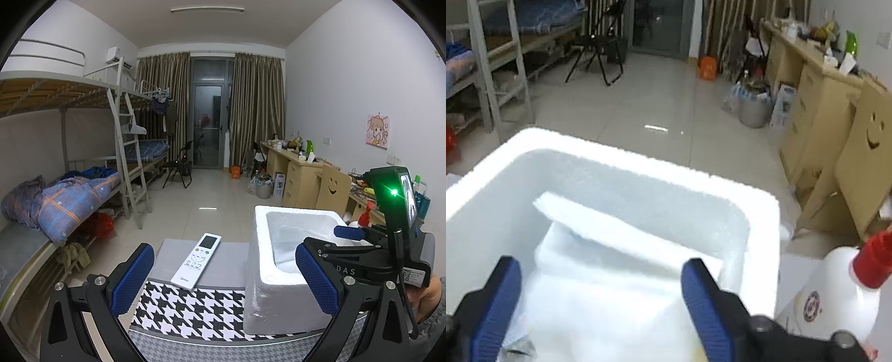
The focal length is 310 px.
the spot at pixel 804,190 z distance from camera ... 1.68m
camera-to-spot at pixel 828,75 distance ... 1.37m
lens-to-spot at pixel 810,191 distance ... 1.62m
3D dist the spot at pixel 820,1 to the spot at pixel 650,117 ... 2.22m
